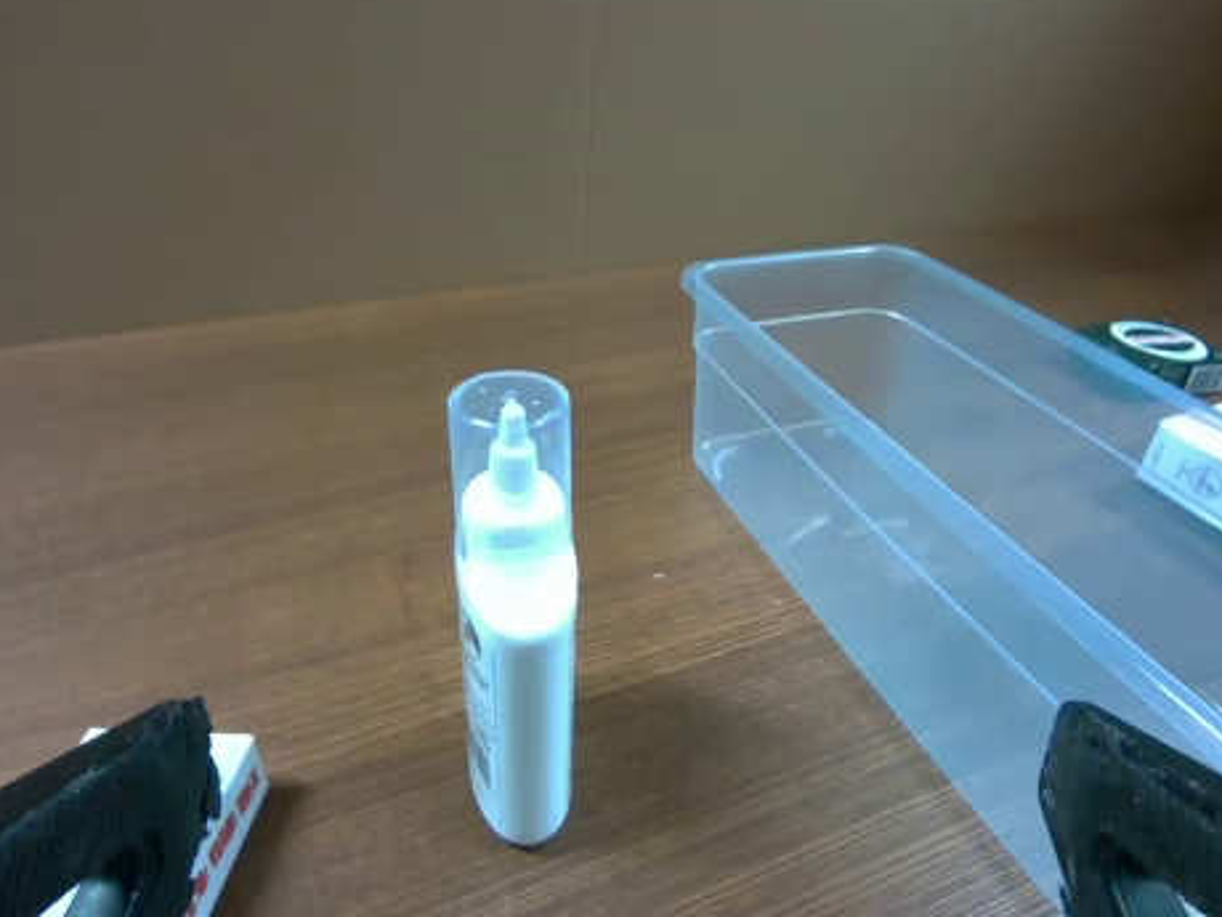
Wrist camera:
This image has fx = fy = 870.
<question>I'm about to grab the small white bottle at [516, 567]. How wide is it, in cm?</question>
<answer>roughly 2.8 centimetres</answer>
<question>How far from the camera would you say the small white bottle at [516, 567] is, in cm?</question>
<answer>roughly 20.7 centimetres</answer>
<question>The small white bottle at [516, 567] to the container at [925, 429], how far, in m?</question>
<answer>roughly 0.292 metres</answer>
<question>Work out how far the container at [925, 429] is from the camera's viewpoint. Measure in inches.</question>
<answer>roughly 17.2 inches</answer>
